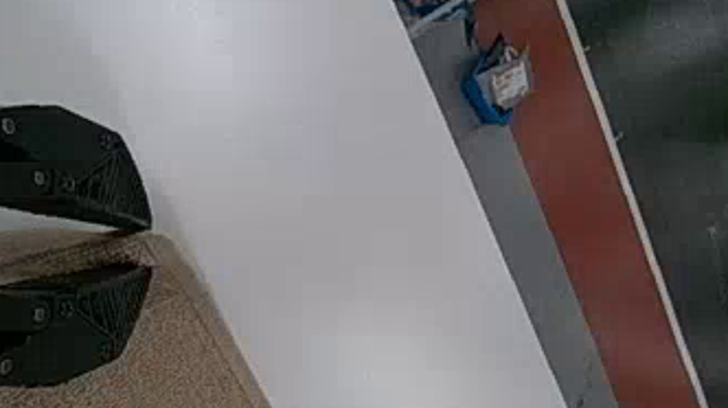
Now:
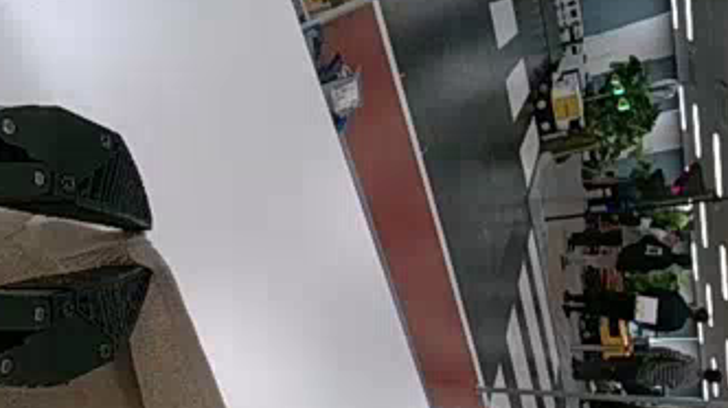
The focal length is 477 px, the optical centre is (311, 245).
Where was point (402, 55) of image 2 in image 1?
[586, 25]
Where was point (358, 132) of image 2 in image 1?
[528, 123]
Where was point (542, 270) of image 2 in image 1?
out of view
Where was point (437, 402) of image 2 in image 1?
out of view
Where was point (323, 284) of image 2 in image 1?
[435, 397]
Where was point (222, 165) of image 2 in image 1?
[238, 235]
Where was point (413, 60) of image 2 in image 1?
[602, 28]
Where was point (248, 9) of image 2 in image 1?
out of view
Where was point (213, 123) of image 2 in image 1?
[222, 169]
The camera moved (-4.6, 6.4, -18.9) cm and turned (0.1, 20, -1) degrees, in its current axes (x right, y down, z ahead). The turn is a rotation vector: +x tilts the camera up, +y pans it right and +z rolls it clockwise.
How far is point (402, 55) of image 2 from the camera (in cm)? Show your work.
Same point in image 1: (586, 25)
Lens distortion: small
Corrected for the turn = (586, 25) rotated by (-0.1, -20, 1) degrees = (398, 56)
Shift in x = 398 - 402 = -4 px, too small to triangulate
Estimated depth ≈ 307.8 cm
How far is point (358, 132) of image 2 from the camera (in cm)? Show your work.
Same point in image 1: (528, 123)
Lens distortion: small
Corrected for the turn = (528, 123) rotated by (-0.1, -20, 1) degrees = (350, 137)
Shift in x = 350 - 358 = -8 px, too small to triangulate
Estimated depth ≈ 241.5 cm
